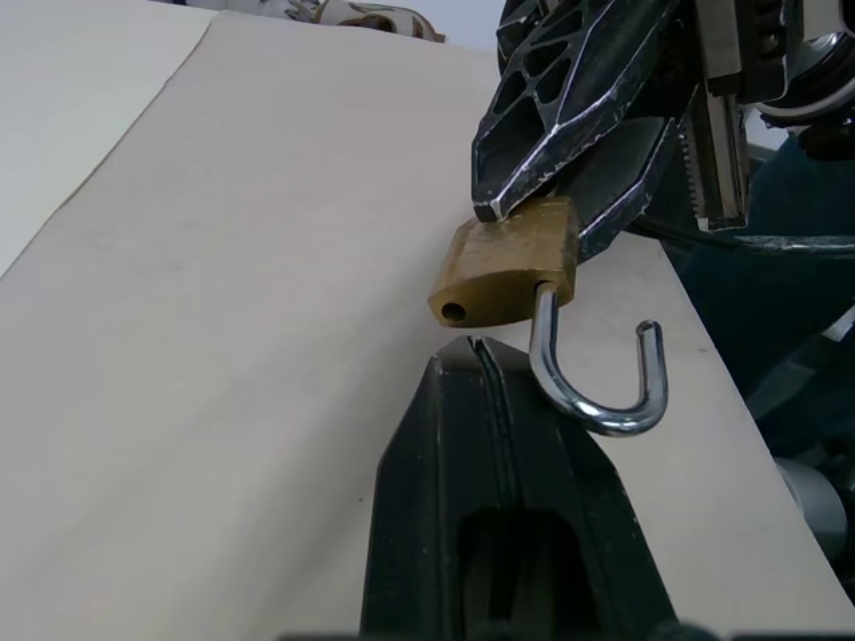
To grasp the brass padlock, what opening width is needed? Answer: Maybe 1.0 inches.
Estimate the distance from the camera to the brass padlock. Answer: 3.3 inches from the camera.
